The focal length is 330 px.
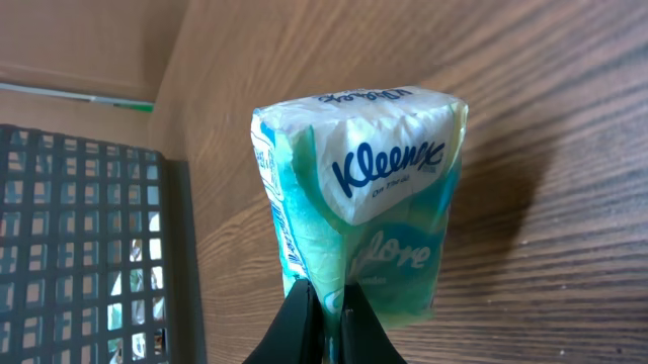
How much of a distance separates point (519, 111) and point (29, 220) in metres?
0.464

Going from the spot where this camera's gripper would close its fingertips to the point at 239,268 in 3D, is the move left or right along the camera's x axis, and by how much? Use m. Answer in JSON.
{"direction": "left", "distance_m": 0.086}

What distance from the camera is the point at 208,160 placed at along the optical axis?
420 millimetres

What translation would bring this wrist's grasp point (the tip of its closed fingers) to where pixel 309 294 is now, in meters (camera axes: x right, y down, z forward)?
(-0.003, -0.005, -0.011)

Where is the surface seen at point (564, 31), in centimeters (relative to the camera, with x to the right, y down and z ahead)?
(8.2, -5.1, 11.1)

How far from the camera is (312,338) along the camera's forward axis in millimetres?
72

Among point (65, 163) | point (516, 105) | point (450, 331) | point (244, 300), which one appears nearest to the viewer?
point (516, 105)

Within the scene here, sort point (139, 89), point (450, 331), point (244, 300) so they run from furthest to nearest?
point (139, 89) → point (244, 300) → point (450, 331)

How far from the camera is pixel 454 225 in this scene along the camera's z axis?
0.470 feet

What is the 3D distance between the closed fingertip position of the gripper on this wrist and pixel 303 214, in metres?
0.033

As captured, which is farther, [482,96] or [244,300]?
[244,300]

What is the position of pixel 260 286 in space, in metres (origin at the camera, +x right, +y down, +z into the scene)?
(-0.058, 0.093, 0.293)

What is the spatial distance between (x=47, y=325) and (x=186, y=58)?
40.2 centimetres

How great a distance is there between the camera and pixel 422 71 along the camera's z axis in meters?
0.158

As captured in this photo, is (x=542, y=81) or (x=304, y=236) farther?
(x=542, y=81)

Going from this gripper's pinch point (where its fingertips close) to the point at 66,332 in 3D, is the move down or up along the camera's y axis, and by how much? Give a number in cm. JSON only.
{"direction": "down", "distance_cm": 12.1}

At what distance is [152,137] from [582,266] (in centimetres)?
85.0

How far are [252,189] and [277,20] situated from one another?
15.0cm

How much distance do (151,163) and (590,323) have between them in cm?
50.2

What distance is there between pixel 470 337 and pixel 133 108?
3.104 ft

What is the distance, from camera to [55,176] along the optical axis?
0.387m

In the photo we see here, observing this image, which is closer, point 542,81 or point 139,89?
point 542,81

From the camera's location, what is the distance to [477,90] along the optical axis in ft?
0.444

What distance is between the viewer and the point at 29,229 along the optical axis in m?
0.353

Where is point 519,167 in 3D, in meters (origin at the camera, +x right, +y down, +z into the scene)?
(0.073, -0.006, 0.122)

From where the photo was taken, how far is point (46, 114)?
74.5 cm

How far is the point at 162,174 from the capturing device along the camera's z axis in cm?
47.3
